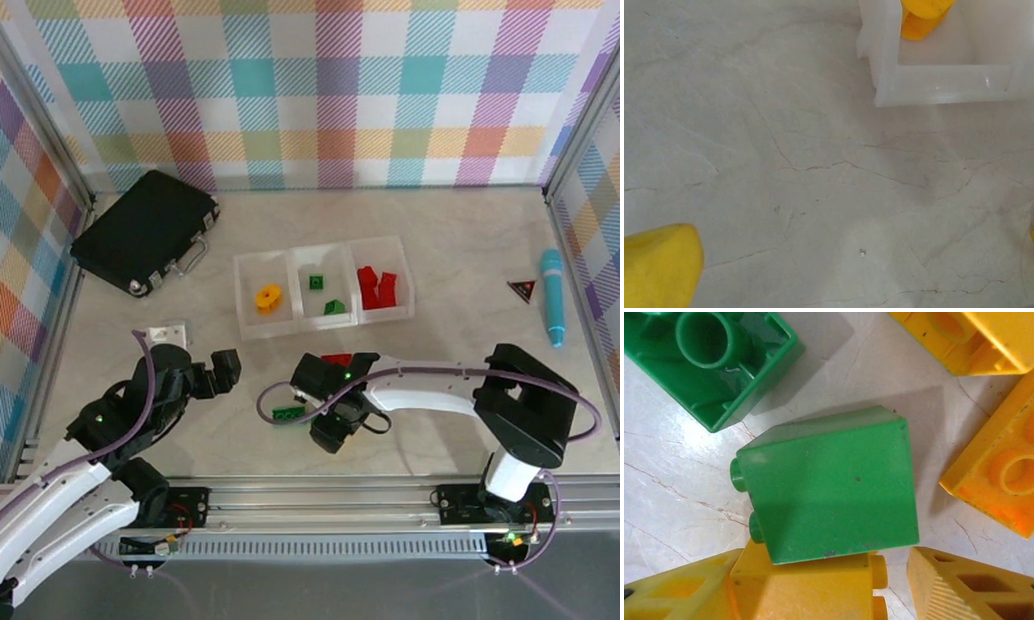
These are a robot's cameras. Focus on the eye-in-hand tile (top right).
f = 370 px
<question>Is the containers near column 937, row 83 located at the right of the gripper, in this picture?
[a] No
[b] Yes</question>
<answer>b</answer>
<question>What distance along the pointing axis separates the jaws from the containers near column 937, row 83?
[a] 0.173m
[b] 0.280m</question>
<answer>a</answer>
